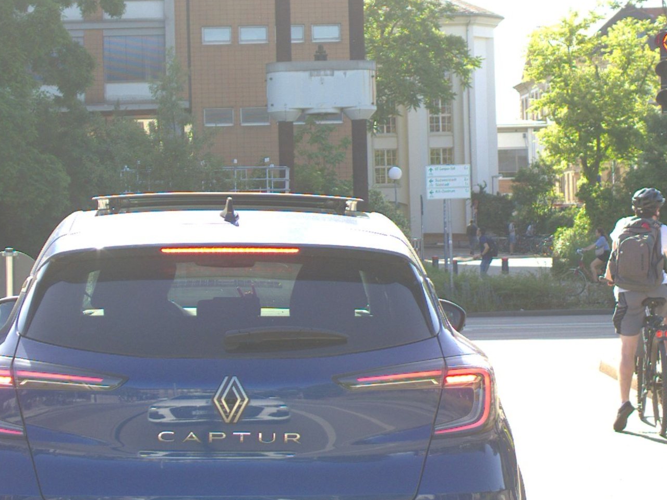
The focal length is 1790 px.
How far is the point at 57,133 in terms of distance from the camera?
63003 mm

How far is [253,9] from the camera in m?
79.4

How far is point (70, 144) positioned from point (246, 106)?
19370 mm

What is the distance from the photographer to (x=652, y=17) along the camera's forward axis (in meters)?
73.3

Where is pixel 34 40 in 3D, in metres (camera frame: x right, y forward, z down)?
(-9.10, 54.11, -6.32)

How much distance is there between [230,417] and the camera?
4.78 metres

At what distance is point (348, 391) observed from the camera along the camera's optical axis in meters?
4.92

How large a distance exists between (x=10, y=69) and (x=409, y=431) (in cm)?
4941

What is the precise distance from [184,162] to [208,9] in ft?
129

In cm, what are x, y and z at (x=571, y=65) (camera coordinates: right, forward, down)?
(1051, 7916, -811)

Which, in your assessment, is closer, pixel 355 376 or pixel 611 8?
pixel 355 376

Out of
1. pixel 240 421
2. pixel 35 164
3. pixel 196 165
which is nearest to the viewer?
pixel 240 421

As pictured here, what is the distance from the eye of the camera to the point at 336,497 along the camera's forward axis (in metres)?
4.87

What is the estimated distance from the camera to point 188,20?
79.2 m

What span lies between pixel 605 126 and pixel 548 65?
4632 mm

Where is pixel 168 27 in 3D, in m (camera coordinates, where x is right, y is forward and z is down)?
(-7.33, 79.31, -9.83)

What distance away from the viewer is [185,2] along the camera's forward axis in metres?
79.2

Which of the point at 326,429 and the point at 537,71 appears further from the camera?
the point at 537,71

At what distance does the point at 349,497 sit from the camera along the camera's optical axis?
16.0 ft

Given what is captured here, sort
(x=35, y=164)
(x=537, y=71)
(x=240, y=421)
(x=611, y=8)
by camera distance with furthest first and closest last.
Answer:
(x=537, y=71), (x=611, y=8), (x=35, y=164), (x=240, y=421)

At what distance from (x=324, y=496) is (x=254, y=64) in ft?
247

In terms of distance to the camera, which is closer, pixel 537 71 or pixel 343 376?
pixel 343 376

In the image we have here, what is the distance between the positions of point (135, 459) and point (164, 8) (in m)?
75.8
